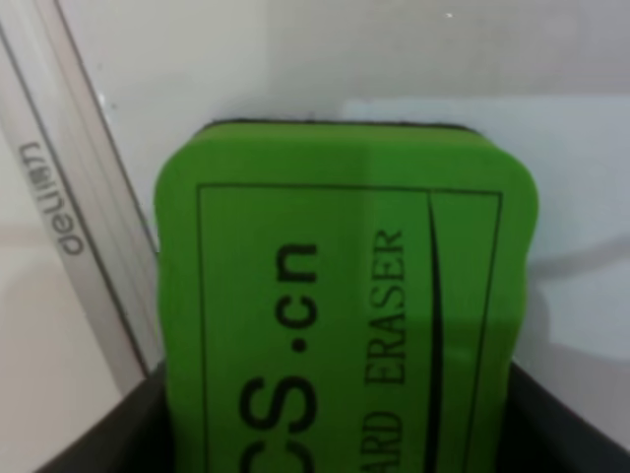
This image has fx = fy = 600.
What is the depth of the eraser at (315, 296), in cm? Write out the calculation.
True size ≈ 5.3 cm
Edges: (159, 296), (525, 296)
Size in pixels = 525 - 159 = 366 px
Distance = focal length × true size / size in pixels = 600 × 5.3 / 366 = 8.7 cm
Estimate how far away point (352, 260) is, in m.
0.09
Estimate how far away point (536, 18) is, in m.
0.09
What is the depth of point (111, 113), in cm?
9.9
